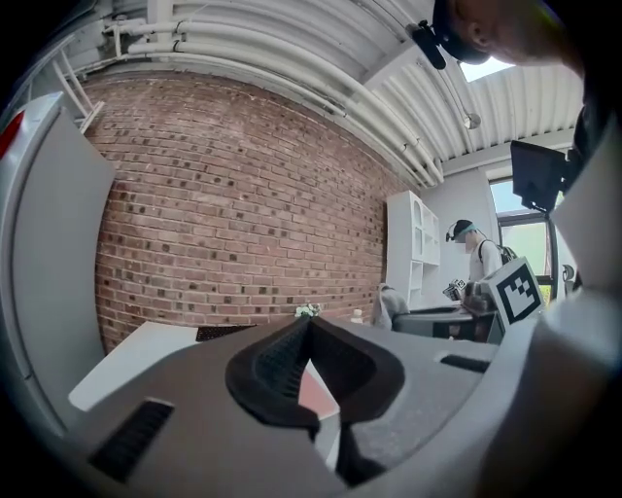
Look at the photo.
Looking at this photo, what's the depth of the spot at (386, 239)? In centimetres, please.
147.2 centimetres
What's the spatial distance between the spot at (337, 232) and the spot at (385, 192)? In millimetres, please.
944 millimetres
